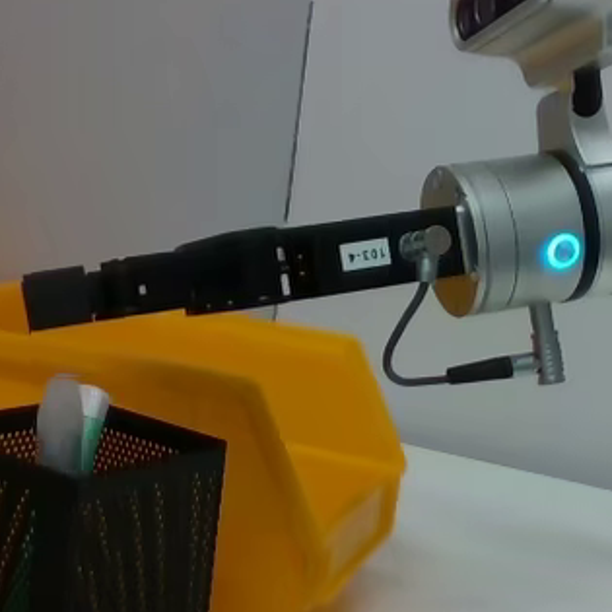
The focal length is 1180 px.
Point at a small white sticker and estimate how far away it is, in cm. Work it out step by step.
Position in the image: (366, 247)
Edges: (340, 259), (390, 251)
Size in the image = √((390 - 340)² + (259 - 251)²) = 51 px
True size ≈ 1.7 cm
Distance from the camera = focal length × true size / size in the image = 1180 × 1.7 / 51 = 39.3 cm
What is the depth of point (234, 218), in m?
0.836
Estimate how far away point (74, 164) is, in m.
0.658
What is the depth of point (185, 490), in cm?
39.6
